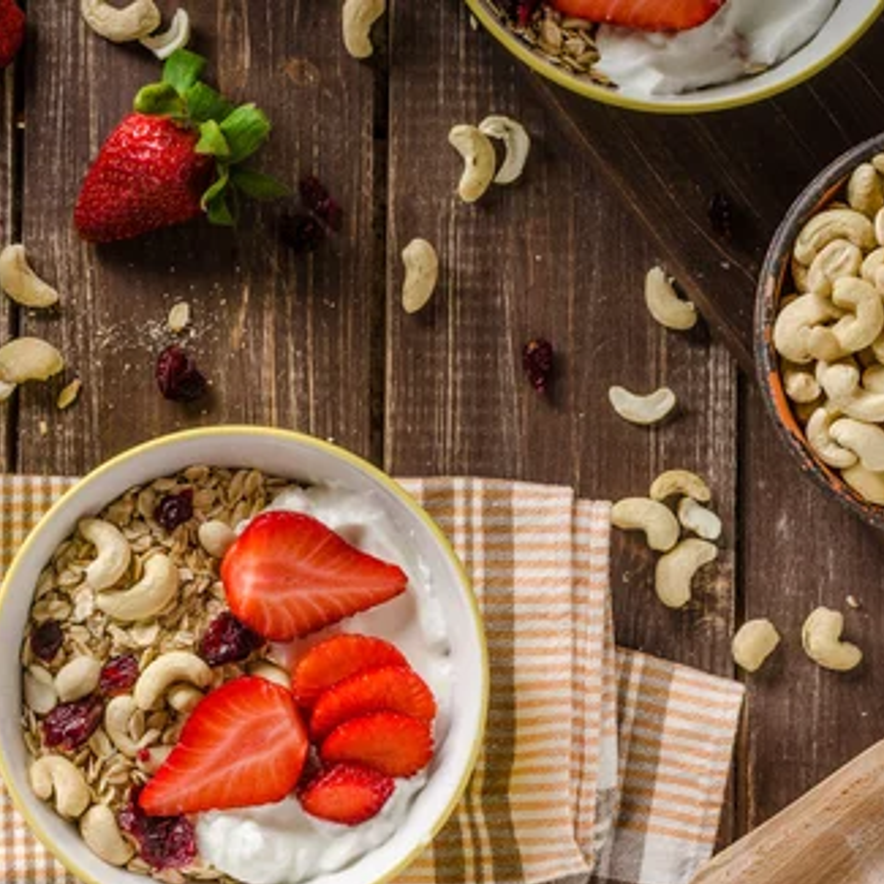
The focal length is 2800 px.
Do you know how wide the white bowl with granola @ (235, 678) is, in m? 0.138 m
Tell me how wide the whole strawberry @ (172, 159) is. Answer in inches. 1.7 in
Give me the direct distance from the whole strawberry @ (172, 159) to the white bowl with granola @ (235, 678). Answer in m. 0.148 m
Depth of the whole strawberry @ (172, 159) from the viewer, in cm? 79.2 cm
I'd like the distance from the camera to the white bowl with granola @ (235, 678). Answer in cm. 77.7 cm
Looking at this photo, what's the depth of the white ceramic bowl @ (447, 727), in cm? 77.9 cm
